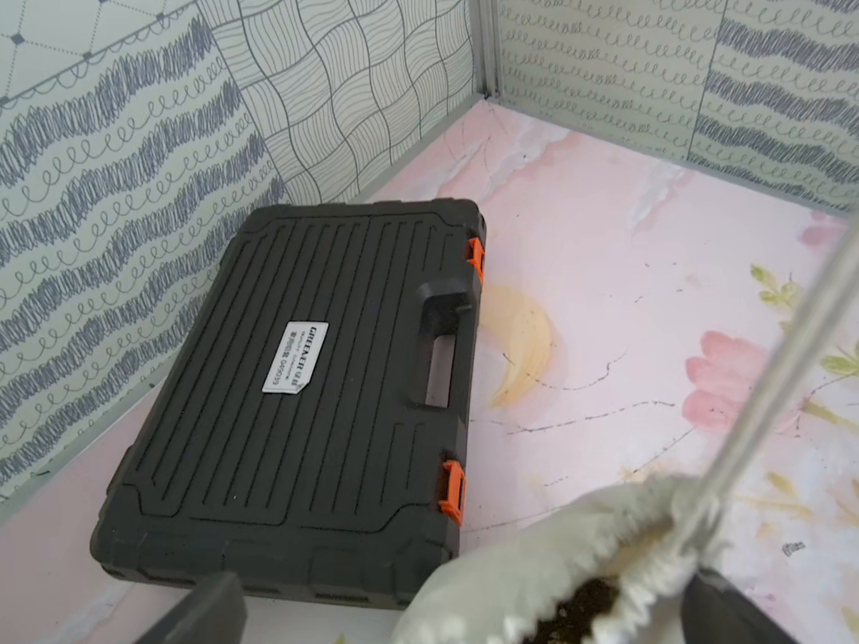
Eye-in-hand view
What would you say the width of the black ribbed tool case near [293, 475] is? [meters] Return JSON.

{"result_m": 0.269}

